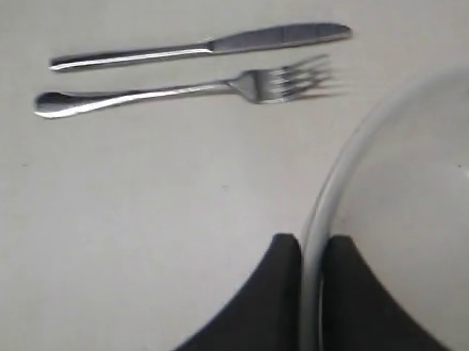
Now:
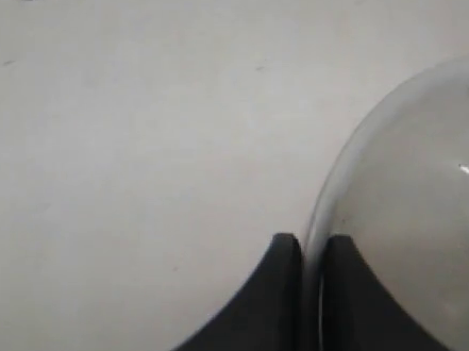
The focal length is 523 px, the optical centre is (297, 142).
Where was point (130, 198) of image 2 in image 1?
[99, 284]
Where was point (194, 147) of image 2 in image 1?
[158, 245]
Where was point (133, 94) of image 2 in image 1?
[116, 199]
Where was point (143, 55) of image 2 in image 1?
[128, 169]
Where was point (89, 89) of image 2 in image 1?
[81, 193]
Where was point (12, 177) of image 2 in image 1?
[4, 258]
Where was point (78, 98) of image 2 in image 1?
[71, 199]
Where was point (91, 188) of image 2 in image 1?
[68, 274]
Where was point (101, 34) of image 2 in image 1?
[98, 151]
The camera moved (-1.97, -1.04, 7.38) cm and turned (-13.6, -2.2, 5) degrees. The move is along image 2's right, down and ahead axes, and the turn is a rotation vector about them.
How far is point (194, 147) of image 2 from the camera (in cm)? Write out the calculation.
Same point in image 1: (158, 245)
Lens distortion: small
Without the rotation = (158, 245) rotated by (13.6, 2.2, -5) degrees = (186, 130)
Parallax in y = 130 − 147 = -17 px
Pixels from centre = 130 − 142 = -12 px
Depth = (focal length × move down − pixels from centre × move ahead) ÷ parallax = (523 × (-1.04) − (-12) × 7.38) ÷ (-17) = (-543.92 − (-88.56)) ÷ (-17) = -455.36 ÷ (-17) = 26.8 cm
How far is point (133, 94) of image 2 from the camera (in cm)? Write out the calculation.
Same point in image 1: (116, 199)
Lens distortion: small
Without the rotation = (116, 199) rotated by (13.6, 2.2, -5) degrees = (139, 89)
Parallax in x = 139 − 133 = 6 px, too small to triangulate
Depth by eye ≈ 27.0 cm
